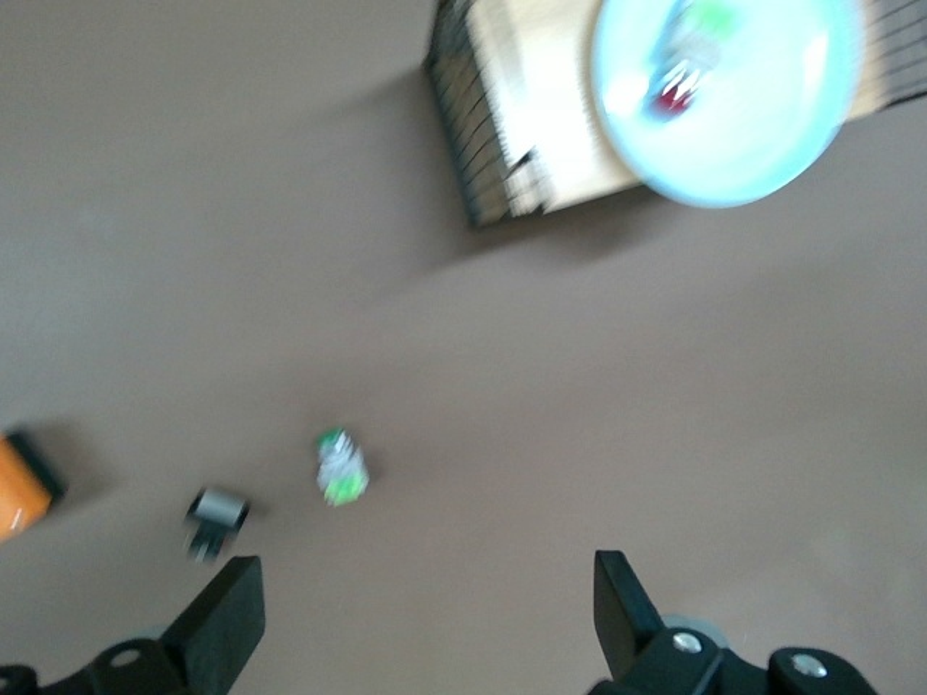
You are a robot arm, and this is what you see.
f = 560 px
Prompt: Tell me if the pale blue plate at column 771, row 109 is further right than the fingers.
Response: yes

Prompt: In the wrist cam, what up/down offset separates the end effector's pointing axis from the pale blue plate at column 771, row 109 in millimeters?
Response: Target offset 214 mm up.

Prompt: Determine if the end effector, advanced 540 mm along its pointing direction, would still be short of the pale blue plate at column 771, row 109.
Response: no

